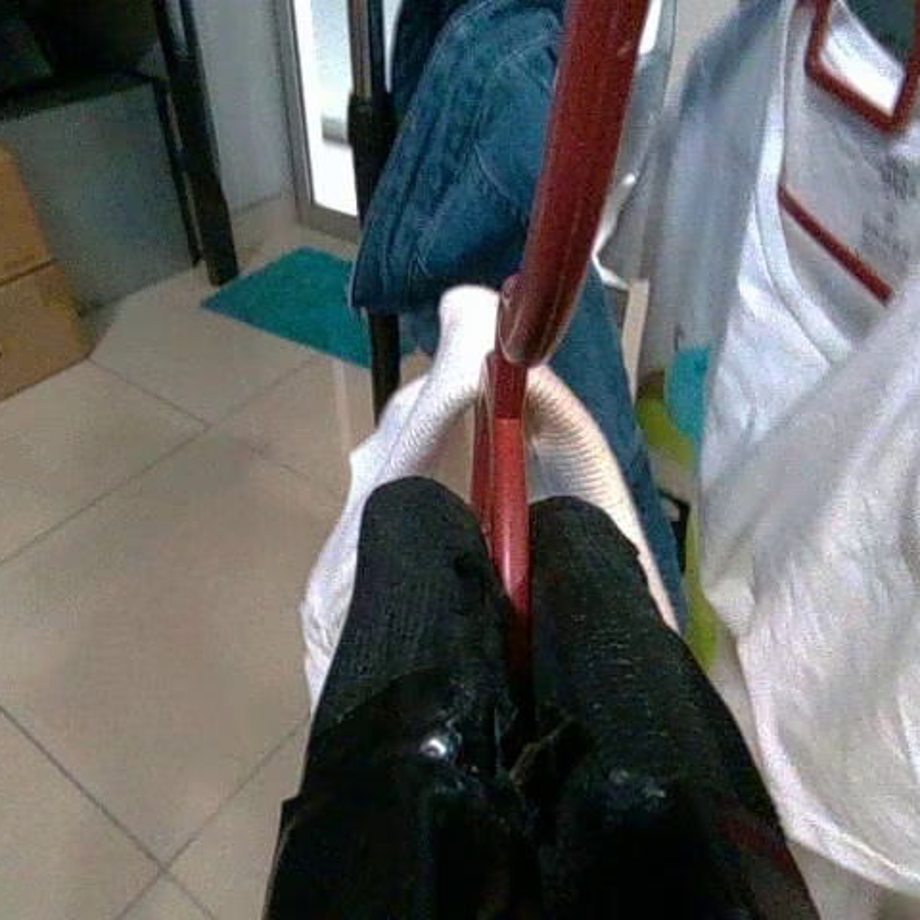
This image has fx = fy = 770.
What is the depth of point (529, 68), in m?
0.326
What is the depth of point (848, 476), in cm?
32.0
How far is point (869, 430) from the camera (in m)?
0.309
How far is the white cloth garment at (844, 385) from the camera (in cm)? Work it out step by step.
True size ≈ 33.2 cm
Edges: (844, 110), (844, 867)
Size in pixels = 867 − 110 = 757 px
Depth = focal length × true size ÷ size in pixels = 770 × 33.2 ÷ 757 = 33.8 cm
